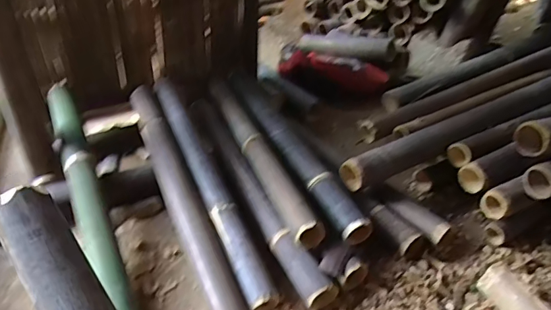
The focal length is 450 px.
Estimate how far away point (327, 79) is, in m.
1.41
